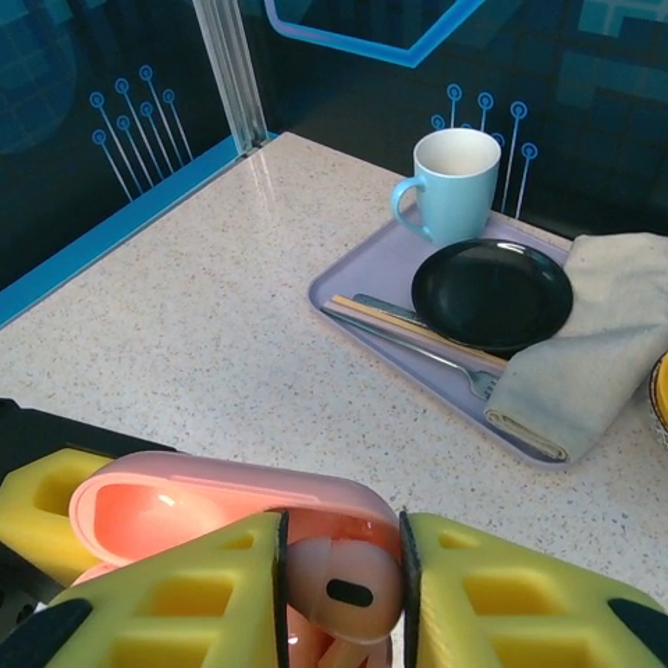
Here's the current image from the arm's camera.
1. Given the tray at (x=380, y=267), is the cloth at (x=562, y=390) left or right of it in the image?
Right.
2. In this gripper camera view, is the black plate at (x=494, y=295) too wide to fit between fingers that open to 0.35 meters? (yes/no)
No.
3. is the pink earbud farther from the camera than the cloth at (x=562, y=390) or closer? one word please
Closer.
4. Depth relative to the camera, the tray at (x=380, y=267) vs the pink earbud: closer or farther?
Farther.
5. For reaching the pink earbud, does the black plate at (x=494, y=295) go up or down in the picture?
Down.
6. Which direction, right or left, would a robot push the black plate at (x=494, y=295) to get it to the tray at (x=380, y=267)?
Left.
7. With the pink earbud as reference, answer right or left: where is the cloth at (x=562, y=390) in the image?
Right.
